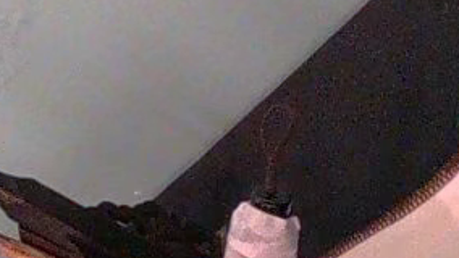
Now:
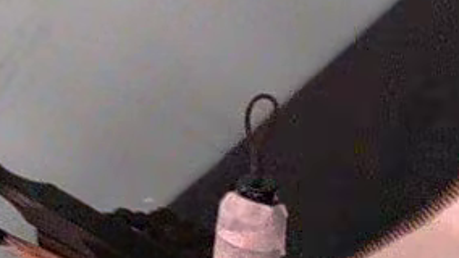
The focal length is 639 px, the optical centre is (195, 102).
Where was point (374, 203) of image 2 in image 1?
[360, 193]
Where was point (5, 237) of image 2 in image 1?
out of view
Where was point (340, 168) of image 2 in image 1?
[326, 158]
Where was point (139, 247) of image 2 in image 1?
[125, 241]
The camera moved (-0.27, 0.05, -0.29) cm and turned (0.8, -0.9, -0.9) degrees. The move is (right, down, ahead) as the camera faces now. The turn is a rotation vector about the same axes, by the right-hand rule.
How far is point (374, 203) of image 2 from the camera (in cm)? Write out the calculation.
In image 1: (360, 193)
Lens distortion: small
Corrected for the turn = (360, 193) rotated by (-0.8, 0.9, 0.9) degrees = (370, 205)
Disparity in x = 370 - 374 = -4 px, too small to triangulate
Estimated depth ≈ 30.3 cm
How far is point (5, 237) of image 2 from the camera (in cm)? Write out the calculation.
In image 1: out of view, so can't triangulate
Estimated depth ≈ 26.3 cm
